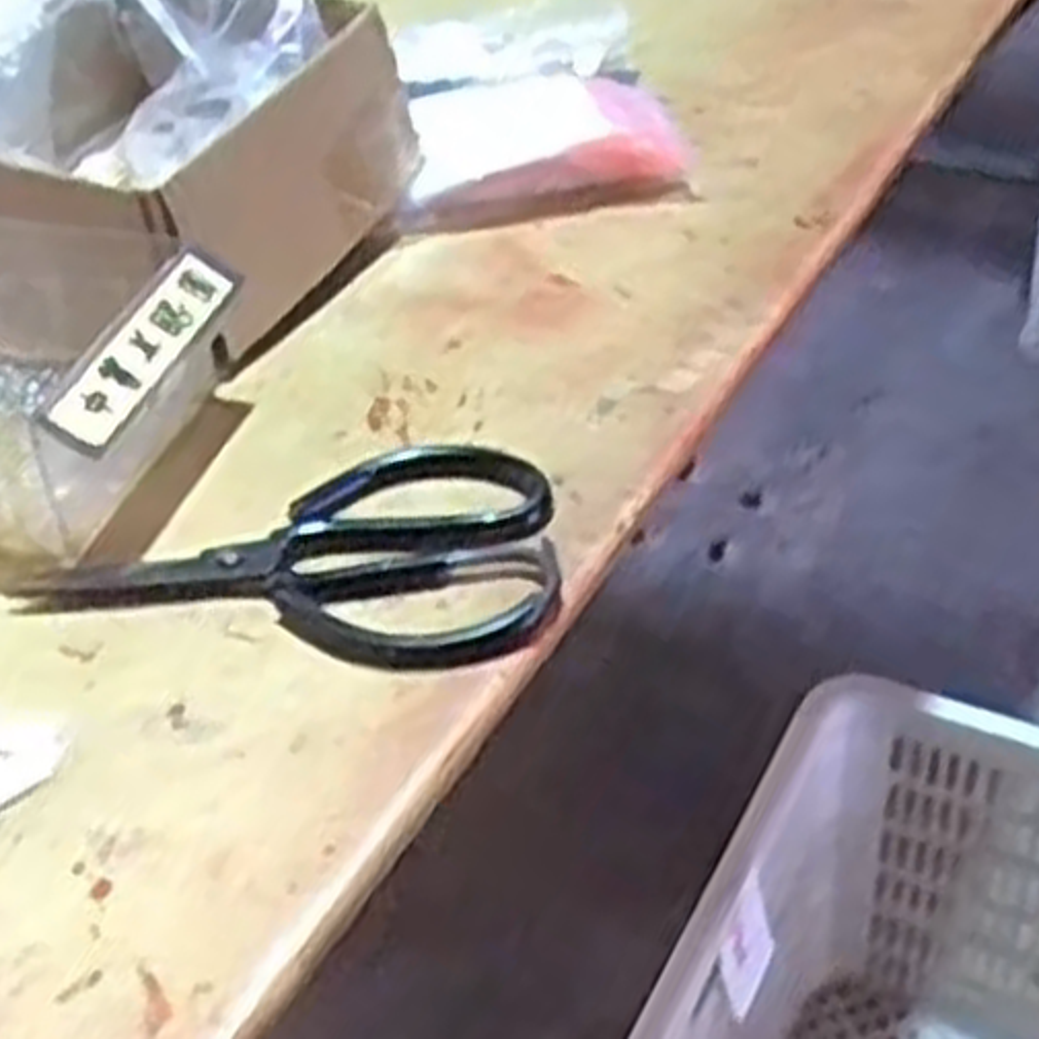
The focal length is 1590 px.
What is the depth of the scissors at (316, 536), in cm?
56.9
